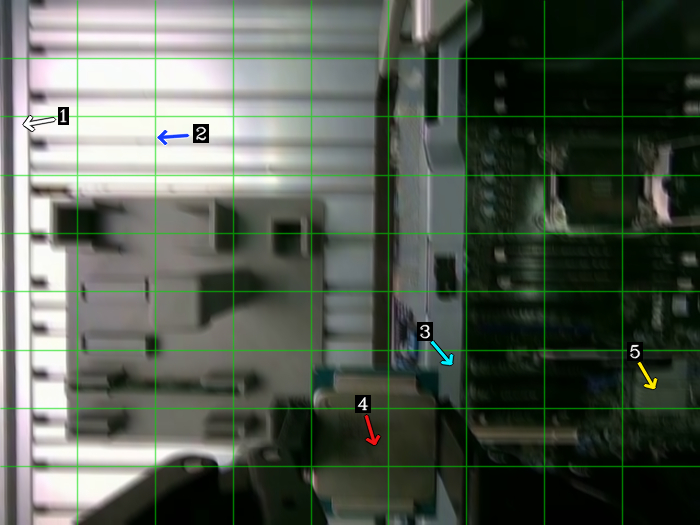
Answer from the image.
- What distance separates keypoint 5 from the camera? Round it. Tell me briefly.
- 34 centimetres.
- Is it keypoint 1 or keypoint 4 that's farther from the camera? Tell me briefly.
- Keypoint 1, I'd say.
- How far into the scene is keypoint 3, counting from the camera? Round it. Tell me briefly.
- Estimated at 20 centimetres.
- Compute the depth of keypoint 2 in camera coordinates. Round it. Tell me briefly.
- About 37 centimetres from the camera.
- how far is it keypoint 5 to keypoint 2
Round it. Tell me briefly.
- Around 46 centimetres.
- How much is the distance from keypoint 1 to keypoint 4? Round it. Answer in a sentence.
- I get 40 centimetres.
